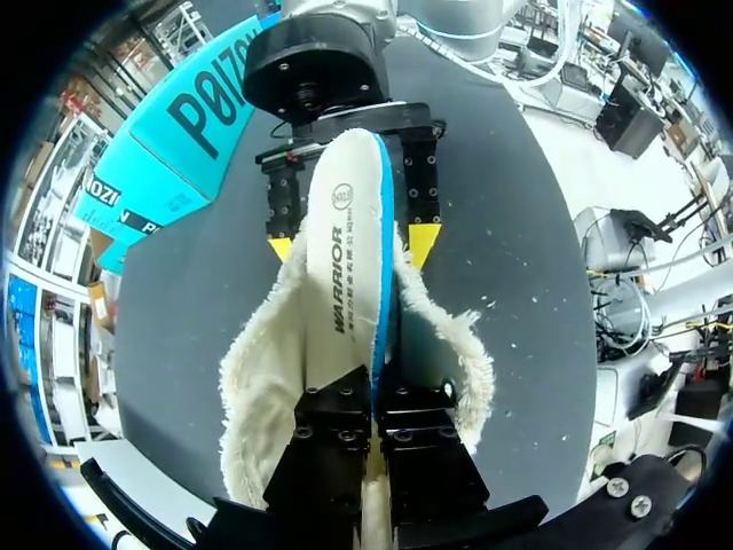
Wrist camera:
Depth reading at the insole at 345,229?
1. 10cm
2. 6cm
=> 1
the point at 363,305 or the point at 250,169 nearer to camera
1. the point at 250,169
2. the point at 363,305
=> 2
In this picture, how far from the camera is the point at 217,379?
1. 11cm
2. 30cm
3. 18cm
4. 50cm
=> 3
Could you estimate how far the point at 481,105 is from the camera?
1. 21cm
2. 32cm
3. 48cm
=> 1
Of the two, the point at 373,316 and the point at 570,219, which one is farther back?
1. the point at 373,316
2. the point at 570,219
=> 2
